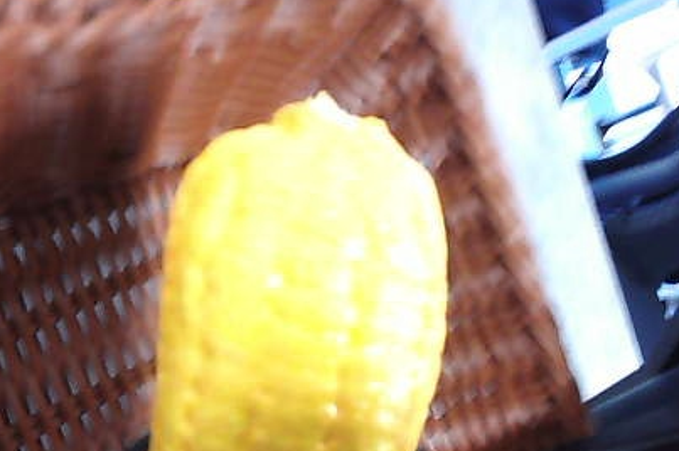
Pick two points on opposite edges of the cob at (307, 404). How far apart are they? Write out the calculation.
Physical size ≈ 4.3 cm
Edges: (155, 393), (429, 413)
Size in pixels = sqrt((429 - 155)^2 + (413 - 393)^2) = 275 px
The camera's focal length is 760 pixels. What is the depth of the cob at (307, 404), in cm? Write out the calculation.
Distance = focal length * physical size / size in pixels = 760 * 4.3 / 275 = 11.9 cm
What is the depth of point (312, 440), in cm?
11.3
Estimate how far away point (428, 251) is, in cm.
11.5
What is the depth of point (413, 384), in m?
0.115
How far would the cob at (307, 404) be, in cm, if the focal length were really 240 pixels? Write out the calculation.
Distance = focal length * physical size / size in pixels = 240 * 4.3 / 275 = 3.8 cm
